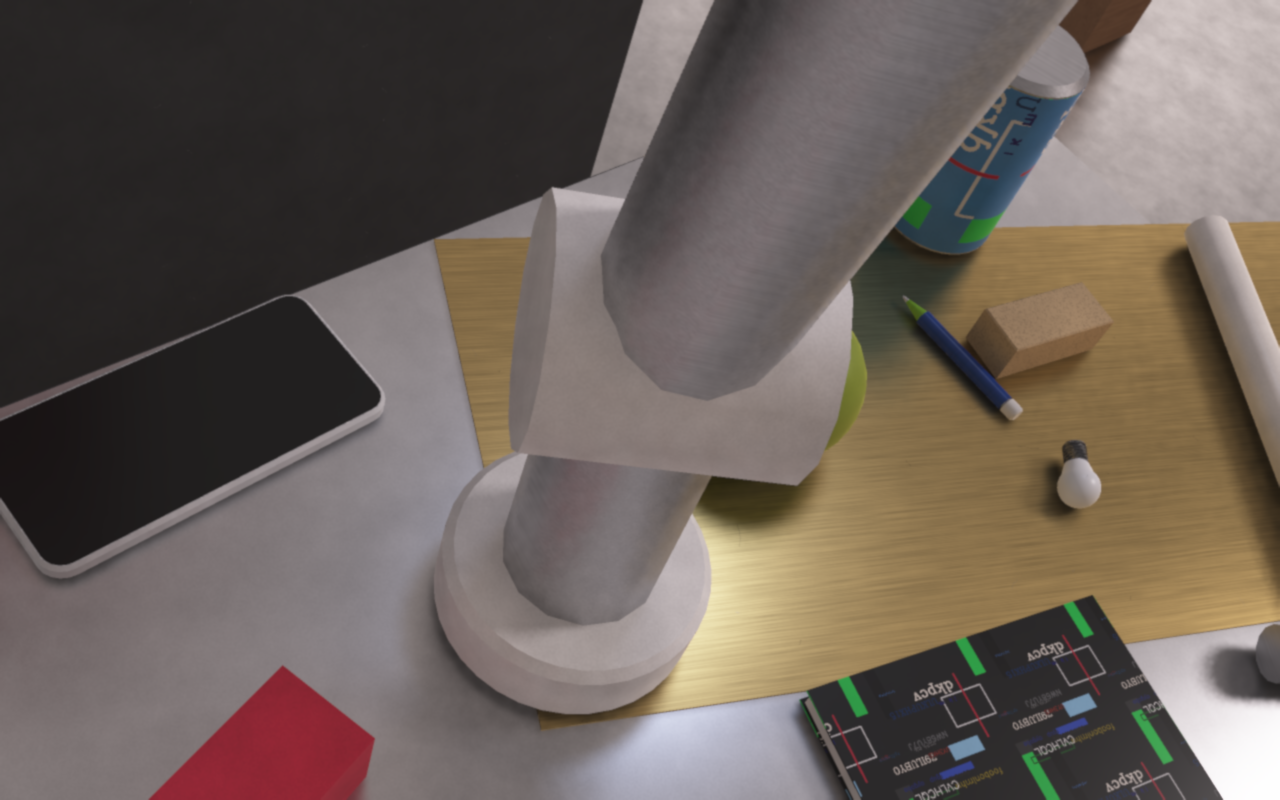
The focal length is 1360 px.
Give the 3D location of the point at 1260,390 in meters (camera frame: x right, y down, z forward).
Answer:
(0.329, -0.005, 0.721)

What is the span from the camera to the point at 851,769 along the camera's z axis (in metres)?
0.54

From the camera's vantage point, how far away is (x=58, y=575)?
0.52 meters

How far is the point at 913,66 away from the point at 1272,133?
7.918 ft

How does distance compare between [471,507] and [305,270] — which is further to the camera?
[305,270]

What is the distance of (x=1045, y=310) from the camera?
2.322 feet

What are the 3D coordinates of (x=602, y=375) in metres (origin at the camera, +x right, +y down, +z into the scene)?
(-0.011, -0.007, 0.392)

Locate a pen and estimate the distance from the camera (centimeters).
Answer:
(965, 361), 69.6 centimeters

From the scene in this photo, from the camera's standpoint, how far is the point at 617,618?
1.722 ft

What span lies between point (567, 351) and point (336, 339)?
0.816 ft

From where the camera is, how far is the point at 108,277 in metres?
0.95

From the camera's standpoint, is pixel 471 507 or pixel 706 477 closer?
pixel 706 477

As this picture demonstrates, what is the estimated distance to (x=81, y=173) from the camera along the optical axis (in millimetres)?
861

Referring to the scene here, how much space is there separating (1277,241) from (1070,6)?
654 mm

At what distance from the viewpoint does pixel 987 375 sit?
692 mm

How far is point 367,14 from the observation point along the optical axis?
918 mm

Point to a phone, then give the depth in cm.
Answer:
[177, 432], 56.1 cm

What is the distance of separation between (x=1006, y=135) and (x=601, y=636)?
1.103ft

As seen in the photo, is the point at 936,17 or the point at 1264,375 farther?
the point at 1264,375
